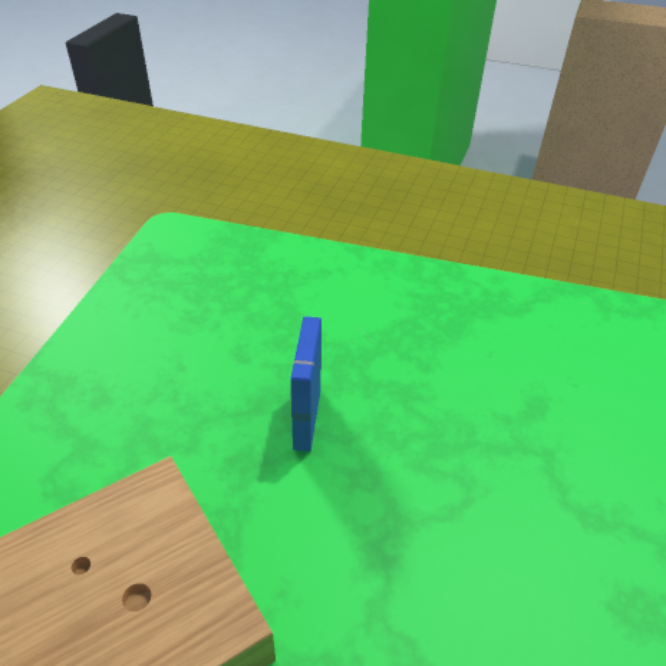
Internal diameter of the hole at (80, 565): 0.8 centimetres
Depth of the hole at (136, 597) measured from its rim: 0.6 centimetres
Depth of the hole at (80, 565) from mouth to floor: 0.6 centimetres
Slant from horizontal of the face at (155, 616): 0 deg
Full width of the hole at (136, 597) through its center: 1.1 centimetres
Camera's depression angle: 44 deg
